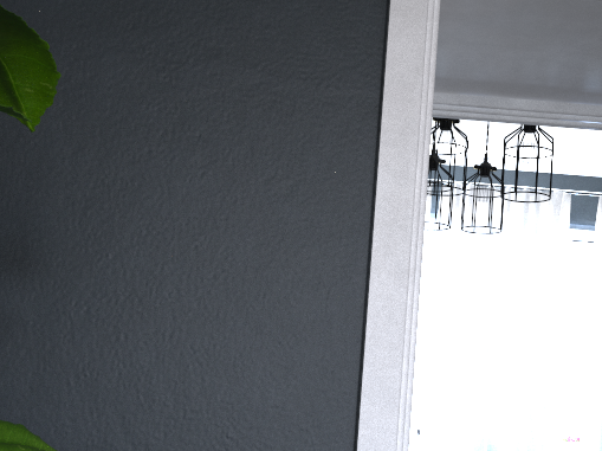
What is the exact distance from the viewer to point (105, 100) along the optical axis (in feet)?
7.10

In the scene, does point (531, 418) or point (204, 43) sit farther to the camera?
point (531, 418)

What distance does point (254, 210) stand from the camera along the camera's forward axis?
2.13 meters

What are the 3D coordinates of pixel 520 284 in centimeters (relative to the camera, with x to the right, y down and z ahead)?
(139, 38, 666)

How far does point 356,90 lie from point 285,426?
697 mm

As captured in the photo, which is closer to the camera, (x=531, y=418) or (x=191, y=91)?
(x=191, y=91)

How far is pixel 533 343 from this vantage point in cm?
658

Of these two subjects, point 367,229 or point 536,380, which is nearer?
point 367,229

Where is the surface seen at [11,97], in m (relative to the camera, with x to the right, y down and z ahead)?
(-0.36, -0.16, 1.30)

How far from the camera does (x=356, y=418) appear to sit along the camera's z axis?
6.77 ft

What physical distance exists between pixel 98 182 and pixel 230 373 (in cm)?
47

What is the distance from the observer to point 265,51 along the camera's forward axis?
2.19m

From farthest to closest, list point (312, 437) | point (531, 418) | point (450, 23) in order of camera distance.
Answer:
point (531, 418)
point (450, 23)
point (312, 437)

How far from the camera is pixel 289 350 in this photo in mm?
2085

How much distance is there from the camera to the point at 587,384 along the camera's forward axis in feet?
21.7

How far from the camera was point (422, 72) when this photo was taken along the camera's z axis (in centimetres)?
215

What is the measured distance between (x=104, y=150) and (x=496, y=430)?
16.0 ft

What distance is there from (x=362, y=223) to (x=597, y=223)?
4.99 m

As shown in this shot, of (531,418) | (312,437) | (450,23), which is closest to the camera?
(312,437)

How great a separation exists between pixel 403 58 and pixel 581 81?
0.96 meters

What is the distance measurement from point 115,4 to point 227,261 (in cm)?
58

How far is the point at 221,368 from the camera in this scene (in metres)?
2.08

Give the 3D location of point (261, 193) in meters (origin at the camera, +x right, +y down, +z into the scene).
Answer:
(-0.08, -0.06, 2.14)
